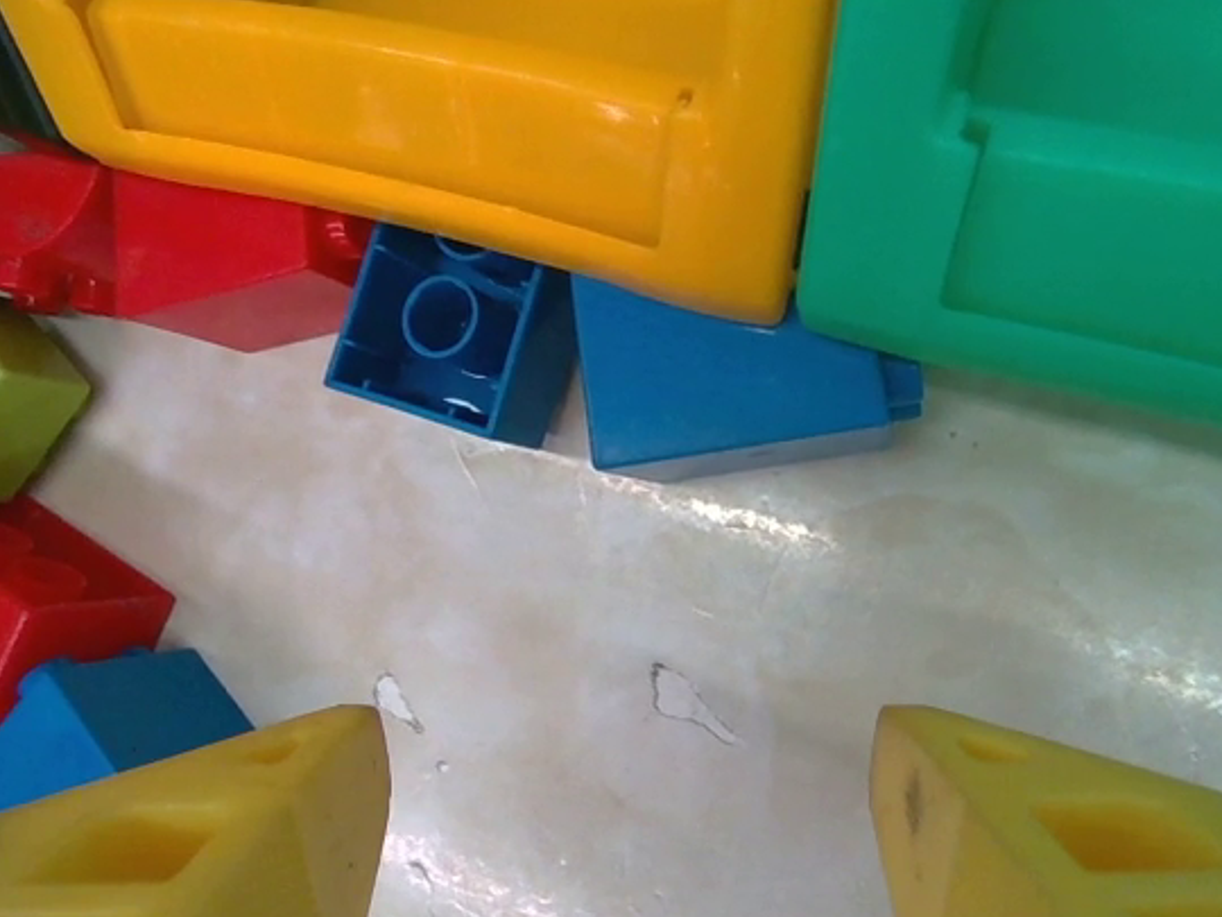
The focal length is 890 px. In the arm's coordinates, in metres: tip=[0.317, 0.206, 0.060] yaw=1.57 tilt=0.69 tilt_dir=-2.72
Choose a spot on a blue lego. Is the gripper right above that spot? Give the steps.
Blue lego: at (93, 721)
Spot straight below the gripper: (730, 690)
Offset right in the picture ≈ -0.096 m
Offset up in the picture ≈ -0.005 m
Picture right, in the arm's axes = (cos(yaw), sin(yaw)) = (cos(1.57), sin(1.57)) = (0.001, 1.000)
Picture up, in the arm's axes = (-sin(yaw), cos(yaw)) = (-1.000, 0.001)
Move = offset right * picture right + offset up * picture up = -0.096 * (0.001, 1.000) + (-0.005) * (-1.000, 0.001) = (0.005, -0.096) m
New position = tip + move = (0.317, 0.206) + (0.005, -0.096) = (0.322, 0.110) m
Distance to move = sqrt(0.005^2 + (-0.096)^2) = 0.096 m
Lined up (within 0.02 m)? 0.096 >= 0.02, so no
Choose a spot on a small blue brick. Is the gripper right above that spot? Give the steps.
Small blue brick: at (693, 395)
Spot straight below the gripper: (730, 690)
Offset right in the picture ≈ 0.004 m
Offset up in the picture ≈ 0.041 m
Picture right, in the arm's axes = (cos(yaw), sin(yaw)) = (cos(1.57), sin(1.57)) = (0.001, 1.000)
Picture up, in the arm's axes = (-sin(yaw), cos(yaw)) = (-1.000, 0.001)
Move = offset right * picture right + offset up * picture up = 0.004 * (0.001, 1.000) + 0.041 * (-1.000, 0.001) = (-0.041, 0.004) m
New position = tip + move = (0.317, 0.206) + (-0.041, 0.004) = (0.276, 0.210) m
Distance to move = sqrt((-0.041)^2 + 0.004^2) = 0.041 m
Lined up (within 0.02 m)? 0.041 >= 0.02, so no
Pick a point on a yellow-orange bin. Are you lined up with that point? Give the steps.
Yellow-orange bin: at (557, 64)
Spot straight below the gripper: (730, 690)
Offset right in the picture ≈ -0.007 m
Offset up in the picture ≈ 0.078 m
Picture right, in the arm's axes = (cos(yaw), sin(yaw)) = (cos(1.57), sin(1.57)) = (0.001, 1.000)
Picture up, in the arm's axes = (-sin(yaw), cos(yaw)) = (-1.000, 0.001)
Move = offset right * picture right + offset up * picture up = -0.007 * (0.001, 1.000) + 0.078 * (-1.000, 0.001) = (-0.078, -0.007) m
New position = tip + move = (0.317, 0.206) + (-0.078, -0.007) = (0.239, 0.199) m
Distance to move = sqrt((-0.078)^2 + (-0.007)^2) = 0.078 m
Lined up (within 0.02 m)? 0.078 >= 0.02, so no
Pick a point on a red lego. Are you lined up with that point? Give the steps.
Red lego: at (7, 592)
Spot straight below the gripper: (730, 690)
Offset right in the picture ≈ -0.120 m
Offset up in the picture ≈ 0.015 m
Picture right, in the arm's axes = (cos(yaw), sin(yaw)) = (cos(1.57), sin(1.57)) = (0.001, 1.000)
Picture up, in the arm's axes = (-sin(yaw), cos(yaw)) = (-1.000, 0.001)
Move = offset right * picture right + offset up * picture up = -0.120 * (0.001, 1.000) + 0.015 * (-1.000, 0.001) = (-0.015, -0.120) m
New position = tip + move = (0.317, 0.206) + (-0.015, -0.120) = (0.302, 0.086) m
Distance to move = sqrt((-0.015)^2 + (-0.120)^2) = 0.121 m
Lined up (within 0.02 m)? 0.121 >= 0.02, so no
